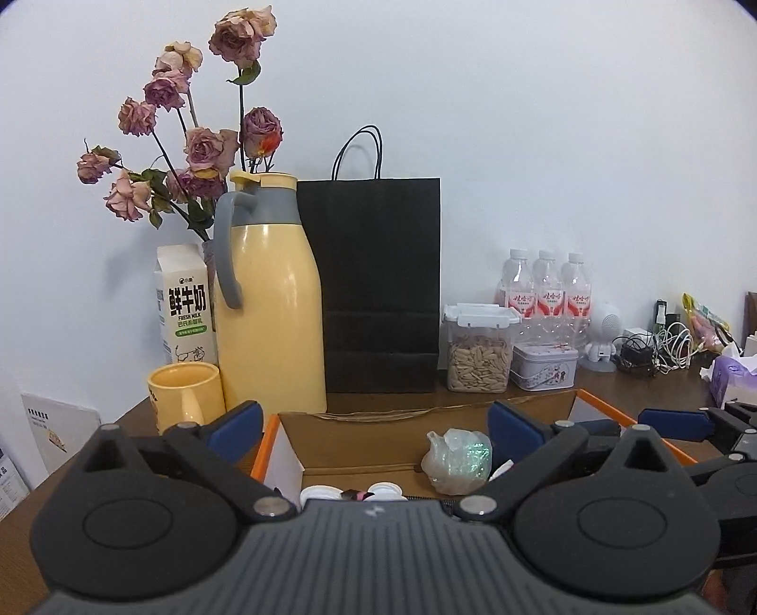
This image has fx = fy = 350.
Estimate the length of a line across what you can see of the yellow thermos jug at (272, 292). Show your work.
True size ≈ 12.8 cm
Edges: (214, 295), (320, 290)
Size in the image = √((320 - 214)² + (295 - 290)²) = 106 px
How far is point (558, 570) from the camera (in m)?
0.037
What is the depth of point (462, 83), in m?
0.559
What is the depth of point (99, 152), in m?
0.402
